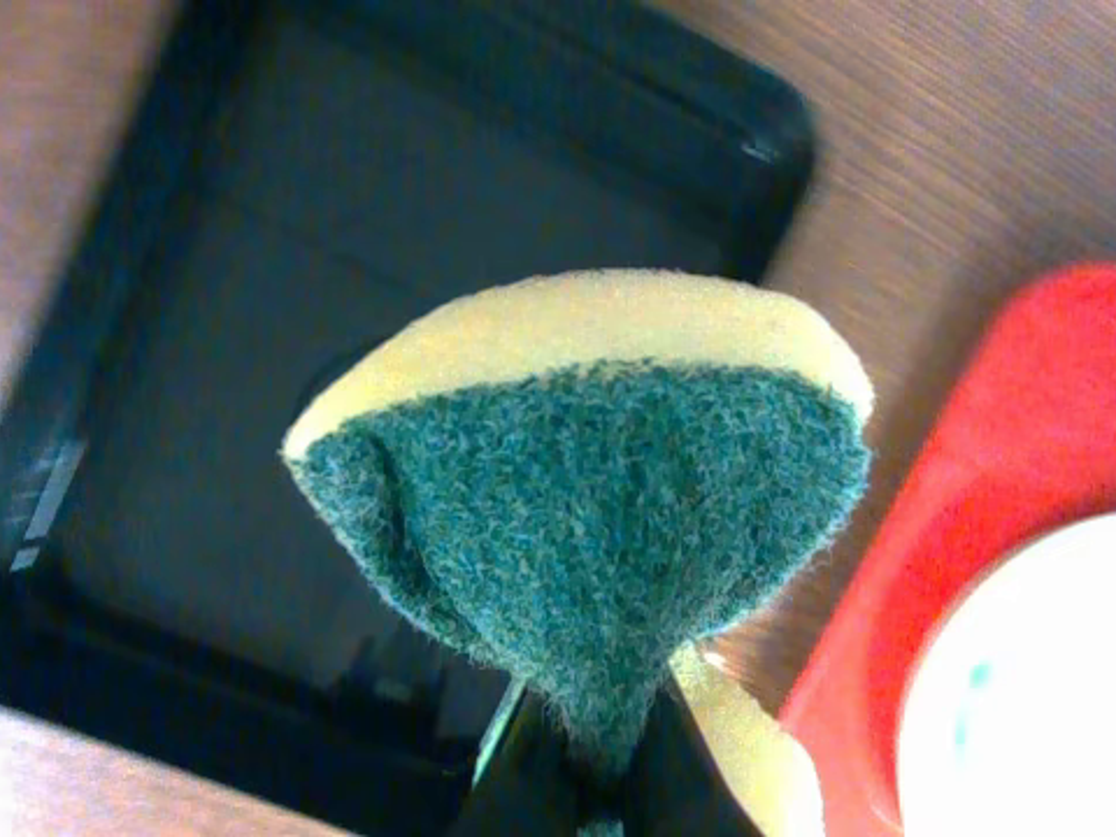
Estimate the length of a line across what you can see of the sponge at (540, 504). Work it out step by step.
Real size ≈ 4.7 cm
Endpoints: (429, 630), (736, 284)
Size in pixels = √((736 − 429)² + (630 − 284)²) = 463 px
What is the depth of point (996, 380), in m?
0.29
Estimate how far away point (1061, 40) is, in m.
0.28
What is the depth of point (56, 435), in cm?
24.1
